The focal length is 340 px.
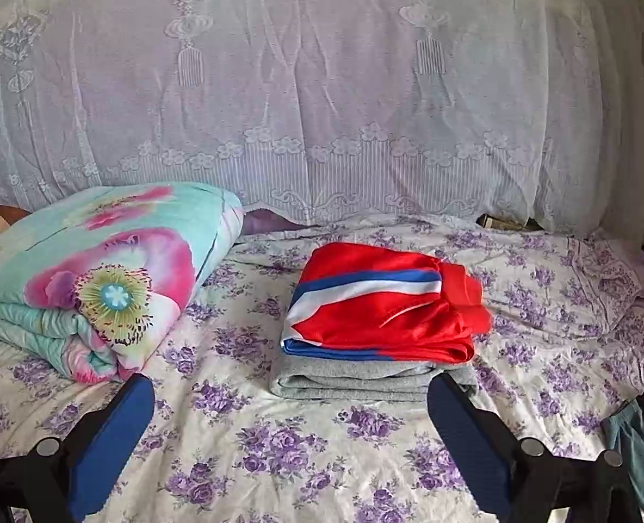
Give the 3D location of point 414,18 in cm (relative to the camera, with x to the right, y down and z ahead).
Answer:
(18.4, -45.7, 49.0)

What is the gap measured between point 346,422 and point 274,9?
26.57 inches

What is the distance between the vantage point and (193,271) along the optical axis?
0.44 meters

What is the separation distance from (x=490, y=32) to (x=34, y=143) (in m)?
1.01

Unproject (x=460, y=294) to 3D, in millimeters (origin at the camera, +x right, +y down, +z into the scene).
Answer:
(174, 39, 392)

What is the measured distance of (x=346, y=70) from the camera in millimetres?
542

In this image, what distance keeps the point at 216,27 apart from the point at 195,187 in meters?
0.33

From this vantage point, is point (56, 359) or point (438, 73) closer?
point (56, 359)

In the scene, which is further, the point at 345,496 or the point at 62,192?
the point at 62,192

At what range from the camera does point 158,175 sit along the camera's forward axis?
620 mm

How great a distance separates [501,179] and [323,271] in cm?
40.2

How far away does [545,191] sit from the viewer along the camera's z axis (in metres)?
0.57

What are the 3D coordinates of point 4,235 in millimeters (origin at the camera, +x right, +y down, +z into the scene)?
(-550, -60, 387)

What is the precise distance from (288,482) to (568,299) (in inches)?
23.20

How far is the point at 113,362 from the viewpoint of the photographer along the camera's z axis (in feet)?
0.97

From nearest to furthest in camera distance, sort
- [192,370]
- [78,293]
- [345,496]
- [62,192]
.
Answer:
[345,496] < [78,293] < [192,370] < [62,192]

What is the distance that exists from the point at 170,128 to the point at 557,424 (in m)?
0.80

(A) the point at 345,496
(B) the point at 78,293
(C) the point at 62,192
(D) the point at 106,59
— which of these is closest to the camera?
(A) the point at 345,496

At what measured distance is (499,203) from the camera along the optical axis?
0.58 metres

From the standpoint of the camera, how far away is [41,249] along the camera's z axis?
13.64 inches

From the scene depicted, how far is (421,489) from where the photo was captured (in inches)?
9.34

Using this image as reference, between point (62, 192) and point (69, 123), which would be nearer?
point (69, 123)

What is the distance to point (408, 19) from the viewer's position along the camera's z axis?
0.49 m
